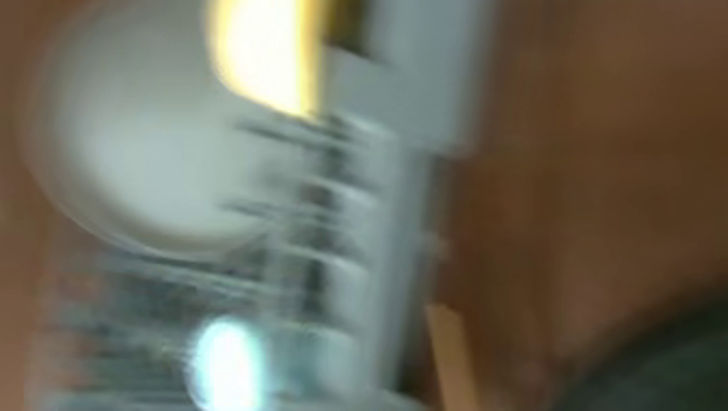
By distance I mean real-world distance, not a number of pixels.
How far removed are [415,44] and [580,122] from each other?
0.361 feet

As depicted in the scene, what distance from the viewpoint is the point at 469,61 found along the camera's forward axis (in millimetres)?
434

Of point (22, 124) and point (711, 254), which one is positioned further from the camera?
point (22, 124)

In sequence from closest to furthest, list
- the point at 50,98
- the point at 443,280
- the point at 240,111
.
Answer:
1. the point at 443,280
2. the point at 50,98
3. the point at 240,111

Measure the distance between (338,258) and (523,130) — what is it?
0.415ft

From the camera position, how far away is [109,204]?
0.48 meters

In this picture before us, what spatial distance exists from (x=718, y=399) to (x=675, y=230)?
76 mm

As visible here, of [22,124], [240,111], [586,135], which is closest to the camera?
[586,135]

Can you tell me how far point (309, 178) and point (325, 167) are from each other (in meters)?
0.01

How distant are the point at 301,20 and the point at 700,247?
0.22 metres

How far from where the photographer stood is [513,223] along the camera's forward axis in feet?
1.26

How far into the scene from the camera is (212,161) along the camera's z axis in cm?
51.7

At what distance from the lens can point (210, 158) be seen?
1.696 feet

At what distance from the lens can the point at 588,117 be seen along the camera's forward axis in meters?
0.35

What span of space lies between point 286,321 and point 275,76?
128mm

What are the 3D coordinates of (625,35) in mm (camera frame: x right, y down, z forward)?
(132, -85, 346)

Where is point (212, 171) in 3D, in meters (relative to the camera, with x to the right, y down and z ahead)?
(-0.106, -0.023, 0.516)

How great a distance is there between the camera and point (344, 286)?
39.4cm

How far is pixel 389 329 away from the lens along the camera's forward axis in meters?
0.41

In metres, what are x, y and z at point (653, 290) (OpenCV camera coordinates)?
(0.131, 0.039, 0.304)

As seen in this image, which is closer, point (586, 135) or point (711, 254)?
point (711, 254)

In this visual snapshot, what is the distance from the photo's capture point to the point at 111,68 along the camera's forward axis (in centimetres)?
49.2

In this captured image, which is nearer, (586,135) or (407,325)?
(586,135)
